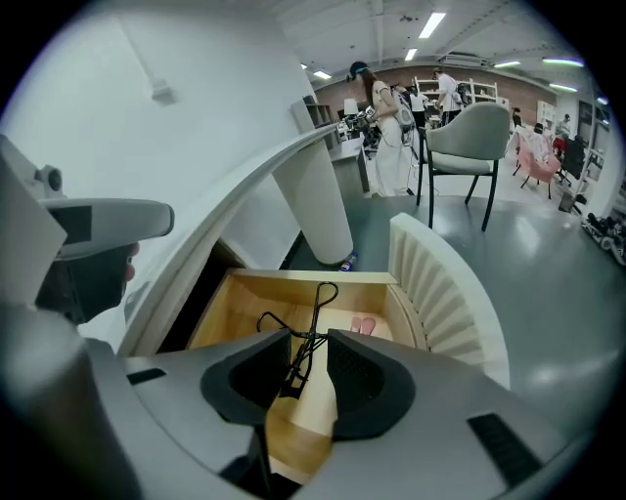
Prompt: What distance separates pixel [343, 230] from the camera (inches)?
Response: 33.4 inches

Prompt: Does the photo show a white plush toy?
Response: No

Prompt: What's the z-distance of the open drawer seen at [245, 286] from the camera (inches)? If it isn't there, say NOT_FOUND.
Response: 10.4 inches

